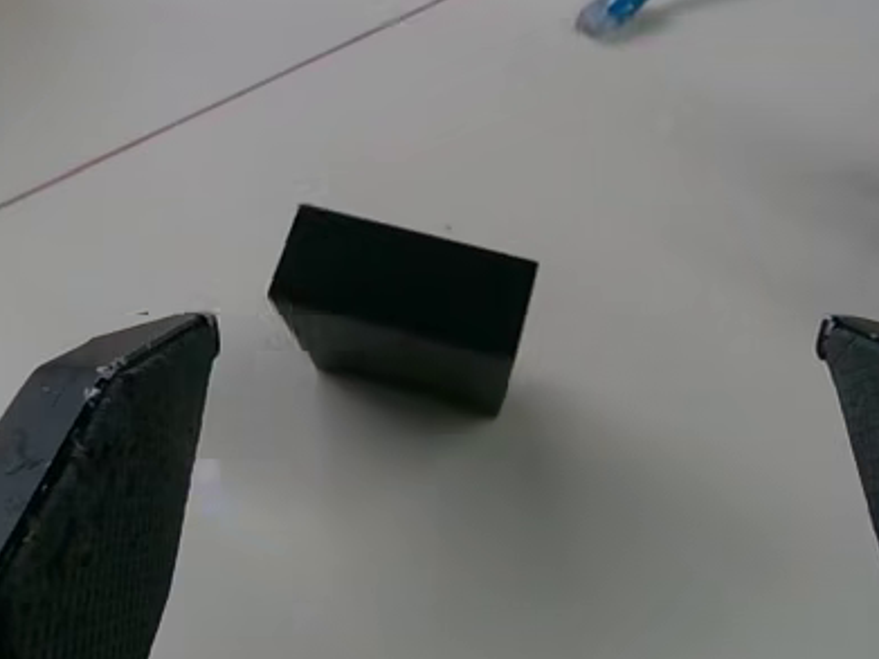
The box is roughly 40 mm across.
